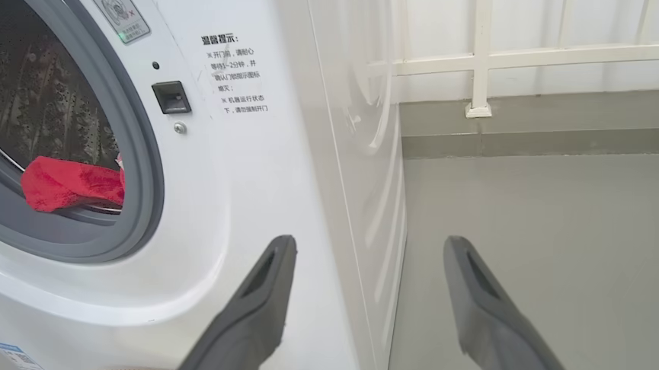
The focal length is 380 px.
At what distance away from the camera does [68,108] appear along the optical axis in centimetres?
58.8

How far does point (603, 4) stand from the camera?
33.51 inches

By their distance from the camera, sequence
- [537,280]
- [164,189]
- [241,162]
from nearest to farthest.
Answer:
1. [241,162]
2. [164,189]
3. [537,280]

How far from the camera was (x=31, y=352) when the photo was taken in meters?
0.569

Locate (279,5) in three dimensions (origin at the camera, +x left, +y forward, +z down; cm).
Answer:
(2.6, 20.0, -9.5)

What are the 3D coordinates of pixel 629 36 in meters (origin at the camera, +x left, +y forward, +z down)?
(-0.766, 0.871, -0.380)

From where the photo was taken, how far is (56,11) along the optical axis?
249 mm

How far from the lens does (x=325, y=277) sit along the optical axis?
12.01 inches

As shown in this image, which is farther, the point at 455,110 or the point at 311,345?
the point at 455,110

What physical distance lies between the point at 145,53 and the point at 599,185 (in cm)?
92.2

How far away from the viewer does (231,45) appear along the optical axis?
21.4 centimetres

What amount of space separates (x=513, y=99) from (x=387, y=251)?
2.662 feet

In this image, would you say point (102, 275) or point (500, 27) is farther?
point (500, 27)

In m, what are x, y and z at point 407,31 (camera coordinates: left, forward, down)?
(-0.215, 1.000, -0.418)

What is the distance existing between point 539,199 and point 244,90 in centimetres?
78.0

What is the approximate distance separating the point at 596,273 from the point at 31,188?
85.2 cm

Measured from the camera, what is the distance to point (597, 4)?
2.805ft

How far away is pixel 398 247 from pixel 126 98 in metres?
0.500

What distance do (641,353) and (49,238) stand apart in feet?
2.561

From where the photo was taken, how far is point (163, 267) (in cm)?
38.8

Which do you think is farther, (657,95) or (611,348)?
(657,95)

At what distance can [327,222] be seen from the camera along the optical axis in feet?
0.905

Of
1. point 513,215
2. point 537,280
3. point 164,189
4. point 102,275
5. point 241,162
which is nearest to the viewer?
point 241,162
